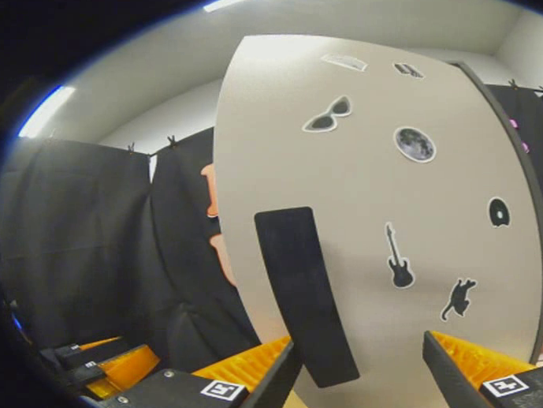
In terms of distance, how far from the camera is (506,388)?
3.1cm

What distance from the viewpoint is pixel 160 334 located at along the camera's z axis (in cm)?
75.7

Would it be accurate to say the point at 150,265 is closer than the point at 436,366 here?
No

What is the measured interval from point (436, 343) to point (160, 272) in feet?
2.967

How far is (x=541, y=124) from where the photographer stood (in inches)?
20.19

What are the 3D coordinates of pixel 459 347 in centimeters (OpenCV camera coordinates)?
(8.8, 8.1, 7.9)

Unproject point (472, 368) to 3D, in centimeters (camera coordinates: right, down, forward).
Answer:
(7.8, 7.8, 5.7)

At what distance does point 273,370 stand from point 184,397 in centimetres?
4.7

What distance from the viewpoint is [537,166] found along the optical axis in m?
0.525

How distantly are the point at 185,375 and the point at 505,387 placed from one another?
0.121 m

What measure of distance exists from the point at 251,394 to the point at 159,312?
2.911 ft

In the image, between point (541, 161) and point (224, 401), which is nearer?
point (224, 401)

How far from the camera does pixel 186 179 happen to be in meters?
0.859

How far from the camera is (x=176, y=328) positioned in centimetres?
75.1

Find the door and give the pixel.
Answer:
(388, 211)

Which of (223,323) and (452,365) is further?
(223,323)

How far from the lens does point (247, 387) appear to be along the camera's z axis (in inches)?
3.03

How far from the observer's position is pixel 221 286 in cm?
74.6
